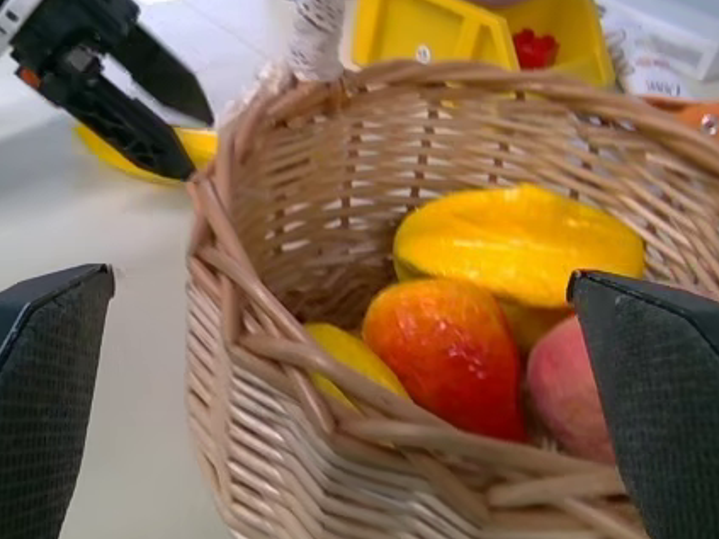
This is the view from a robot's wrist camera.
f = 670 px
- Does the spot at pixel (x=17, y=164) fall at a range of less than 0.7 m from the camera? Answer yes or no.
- Yes.
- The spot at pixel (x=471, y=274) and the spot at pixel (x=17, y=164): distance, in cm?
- A string stretched from the spot at pixel (x=471, y=274) to the spot at pixel (x=17, y=164) would measure 26.1 cm.
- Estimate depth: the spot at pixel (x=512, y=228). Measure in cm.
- The spot at pixel (x=512, y=228) is at a depth of 27.1 cm.
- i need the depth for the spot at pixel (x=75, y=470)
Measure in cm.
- From where the picture was taken, the spot at pixel (x=75, y=470) is about 8.1 cm away.
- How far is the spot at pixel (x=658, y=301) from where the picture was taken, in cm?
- The spot at pixel (x=658, y=301) is at a depth of 8.6 cm.
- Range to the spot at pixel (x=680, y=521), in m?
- The spot at pixel (x=680, y=521) sits 0.079 m from the camera.
